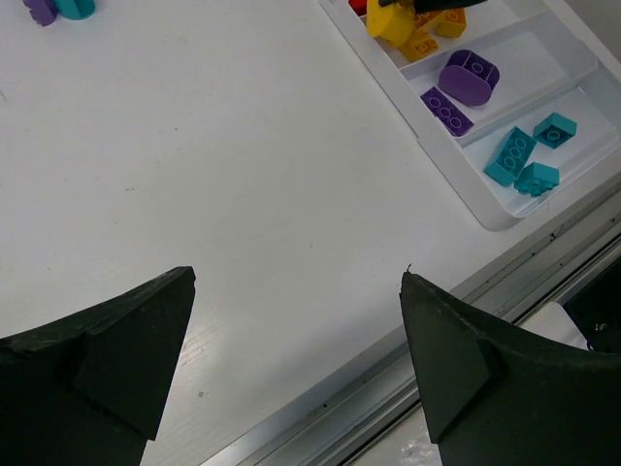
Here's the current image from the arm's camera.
Does the yellow brick at column 391, row 21 sit sideways between the purple brick at column 46, row 16 and the image's right edge?
yes
After a left-right mirror of this image, would the purple brick at column 46, row 16 sit in the left or right half?
right
